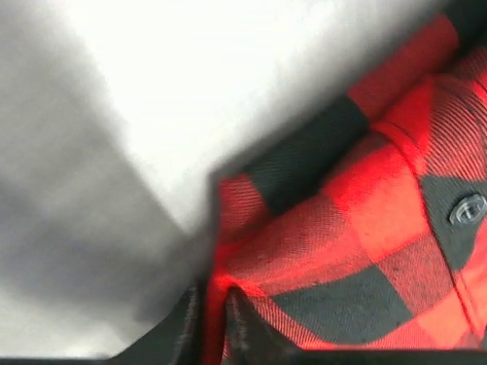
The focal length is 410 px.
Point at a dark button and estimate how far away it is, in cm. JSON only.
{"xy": [466, 208], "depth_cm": 13.8}
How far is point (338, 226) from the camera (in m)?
0.126
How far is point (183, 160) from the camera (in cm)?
11.9
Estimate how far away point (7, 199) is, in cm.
10.2
